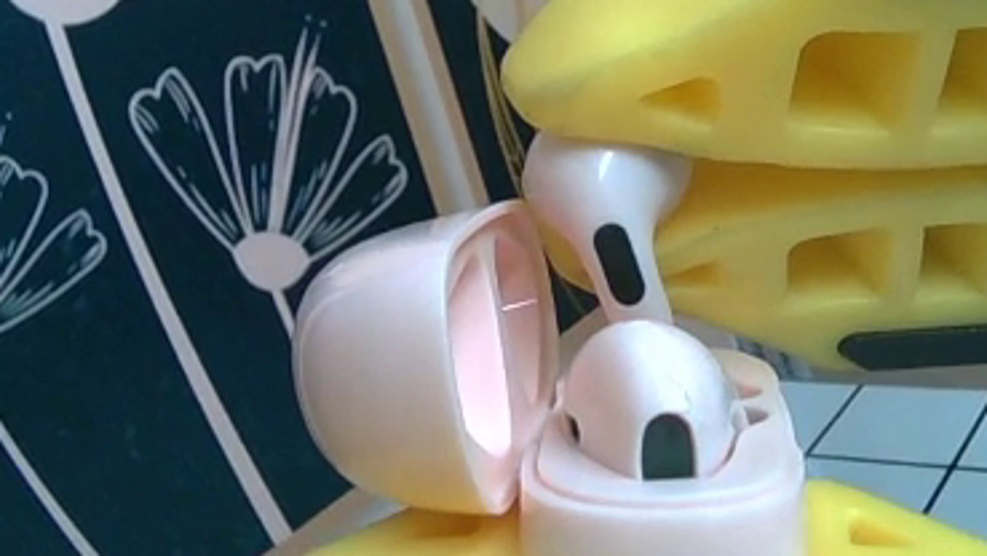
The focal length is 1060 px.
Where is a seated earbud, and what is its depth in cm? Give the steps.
Location: (648, 399)
Opposite edges: (563, 400), (736, 400)
Span in pixels = 736 - 563 = 173 px
Physical span ≈ 1.2 cm
Depth = focal length · physical span / span in pixels = 1060 · 1.2 / 173 = 7.4 cm
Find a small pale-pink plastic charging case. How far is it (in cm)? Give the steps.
Location: (429, 324)
Opposite edges: (404, 232), (455, 510)
Span in pixels = √((455 - 404)² + (510 - 232)²) = 283 px
Physical span ≈ 2.0 cm
Depth = focal length · physical span / span in pixels = 1060 · 2.0 / 283 = 7.5 cm
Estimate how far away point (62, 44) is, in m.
0.475
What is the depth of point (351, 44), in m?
0.601
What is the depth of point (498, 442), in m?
0.076
